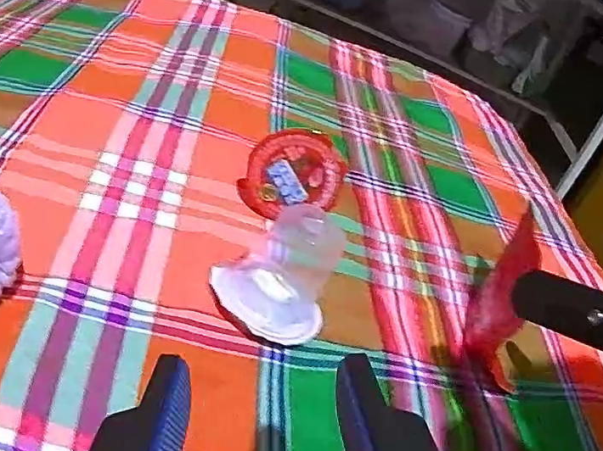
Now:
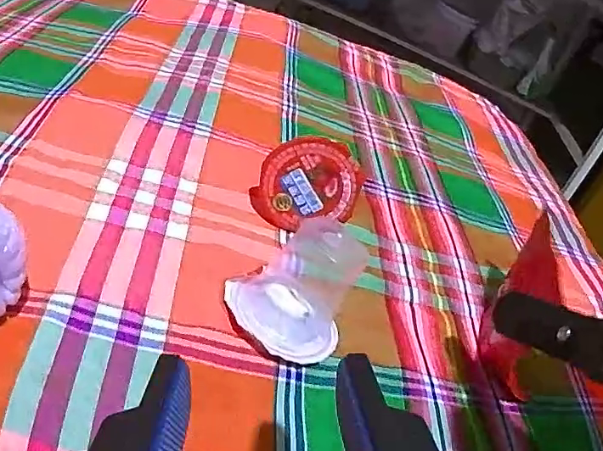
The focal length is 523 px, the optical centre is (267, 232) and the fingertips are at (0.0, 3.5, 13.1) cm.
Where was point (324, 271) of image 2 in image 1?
[308, 258]
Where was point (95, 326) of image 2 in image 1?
[86, 308]
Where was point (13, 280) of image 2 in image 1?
[8, 262]
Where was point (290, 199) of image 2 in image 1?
[276, 189]
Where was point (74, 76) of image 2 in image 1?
[69, 74]
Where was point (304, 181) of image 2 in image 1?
[289, 172]
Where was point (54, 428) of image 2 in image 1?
[46, 403]
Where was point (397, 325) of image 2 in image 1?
[380, 310]
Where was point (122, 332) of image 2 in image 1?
[112, 314]
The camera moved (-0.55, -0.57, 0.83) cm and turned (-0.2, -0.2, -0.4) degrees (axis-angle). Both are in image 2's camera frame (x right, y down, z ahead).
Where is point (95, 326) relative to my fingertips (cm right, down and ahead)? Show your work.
Same point in image 1: (86, 308)
Lens distortion: small
Without the rotation = (86, 308) rotated by (0.2, 0.2, 0.4) degrees = (88, 305)
Disparity in y = 305 - 326 = -21 px
Pixels from centre = 305 - 232 = 73 px
Depth = (focal length · move down - pixels from centre · move ahead) / disparity = (523 · (-0.57) - 73 · 0.83) / (-21) = (-298.11 - 60.59) / (-21) = -358.7 / (-21) = 17.1 cm
Right of the camera ≈ -5.9 cm
Down from the camera ≈ 3.2 cm
From the fingertips = (right, down, depth) - fingertips = (-5.9, 3.2, 17.1) - (0.0, 3.5, 13.1) = (-5.9, -0.3, 4.0) cm
If I closed now, would that point be between the fingertips? no
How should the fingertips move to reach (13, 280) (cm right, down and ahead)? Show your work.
Same point in image 1: (8, 262)
Lens distortion: large, but it mostly cancels out here
Without the rotation = (8, 262) rotated by (0.2, 0.2, 0.4) degrees = (10, 258)
Disparity in y = 258 - 280 = -22 px
Pixels from centre = 258 - 232 = 26 px
Depth = (focal length · move down - pixels from centre · move ahead) / disparity = (523 · (-0.57) - 26 · 0.83) / (-22) = (-298.11 - 21.58) / (-22) = -319.69 / (-22) = 14.5 cm
Right of the camera ≈ -7.7 cm
Down from the camera ≈ 1.4 cm
From the fingertips = (right, down, depth) - fingertips = (-7.7, 1.4, 14.5) - (0.0, 3.5, 13.1) = (-7.7, -2.1, 1.4) cm
If I closed now, would that point be between the fingertips? no
